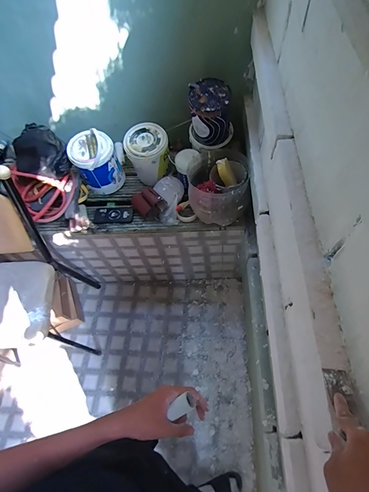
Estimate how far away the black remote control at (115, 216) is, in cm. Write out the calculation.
Opposite edges: (93, 216), (133, 214)
Physical size across the line of sight ≈ 17.1 cm
Apparent size = √((133 − 93)² + (216 − 214)²) = 40 px
Focal length ≈ 280 px
Depth = focal length × physical size / apparent size = 280 × 17.1 / 40 = 119.7 cm
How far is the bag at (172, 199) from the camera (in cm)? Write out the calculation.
Opposite edges: (165, 176), (176, 224)
Physical size across the line of sight ≈ 21.0 cm
Apparent size = √((176 − 165)² + (224 − 176)²) = 49 px
Depth = focal length × physical size / apparent size = 280 × 21.0 / 49 = 120.0 cm
